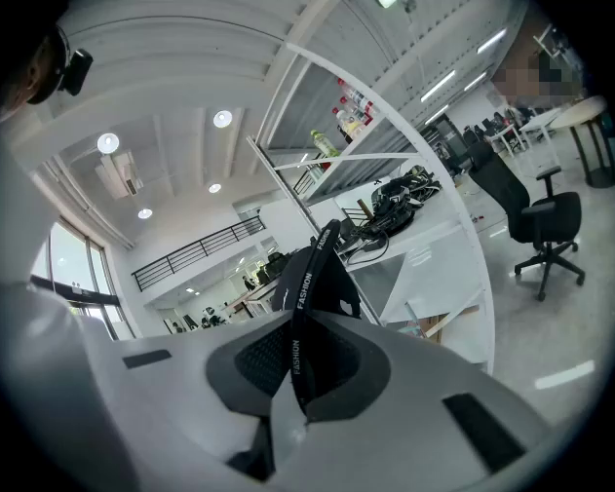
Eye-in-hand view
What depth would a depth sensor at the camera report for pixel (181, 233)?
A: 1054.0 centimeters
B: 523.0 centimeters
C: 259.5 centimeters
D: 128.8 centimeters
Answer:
B: 523.0 centimeters
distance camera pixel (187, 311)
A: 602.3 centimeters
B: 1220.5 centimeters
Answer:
A: 602.3 centimeters
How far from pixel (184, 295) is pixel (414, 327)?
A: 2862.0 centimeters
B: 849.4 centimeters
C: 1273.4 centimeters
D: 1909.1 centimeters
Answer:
B: 849.4 centimeters
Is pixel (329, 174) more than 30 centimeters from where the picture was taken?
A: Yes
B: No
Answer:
A: Yes
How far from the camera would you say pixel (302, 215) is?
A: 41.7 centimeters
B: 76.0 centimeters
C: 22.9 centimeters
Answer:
B: 76.0 centimeters
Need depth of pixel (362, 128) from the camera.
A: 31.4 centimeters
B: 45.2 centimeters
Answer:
B: 45.2 centimeters
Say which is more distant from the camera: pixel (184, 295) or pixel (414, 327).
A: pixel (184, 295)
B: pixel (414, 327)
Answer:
A: pixel (184, 295)
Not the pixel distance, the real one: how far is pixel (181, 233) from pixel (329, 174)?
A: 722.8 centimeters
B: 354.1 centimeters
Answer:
A: 722.8 centimeters
